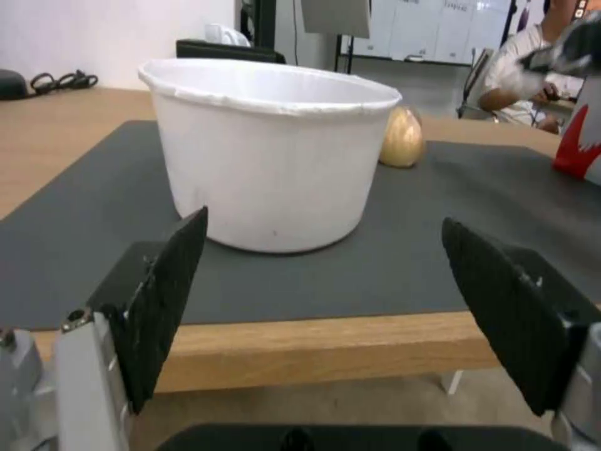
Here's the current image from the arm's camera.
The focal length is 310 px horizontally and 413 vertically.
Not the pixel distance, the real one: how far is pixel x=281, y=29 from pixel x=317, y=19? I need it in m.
~0.964 metres
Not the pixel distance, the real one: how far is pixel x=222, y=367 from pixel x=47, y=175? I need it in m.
~0.297 metres
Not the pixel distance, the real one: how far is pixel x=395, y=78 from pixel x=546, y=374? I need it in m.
~3.291 metres
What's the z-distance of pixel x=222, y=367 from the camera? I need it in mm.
185 millimetres, roughly.
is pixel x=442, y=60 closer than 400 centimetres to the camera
yep
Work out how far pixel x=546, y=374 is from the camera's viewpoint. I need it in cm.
That's 8.0 centimetres.
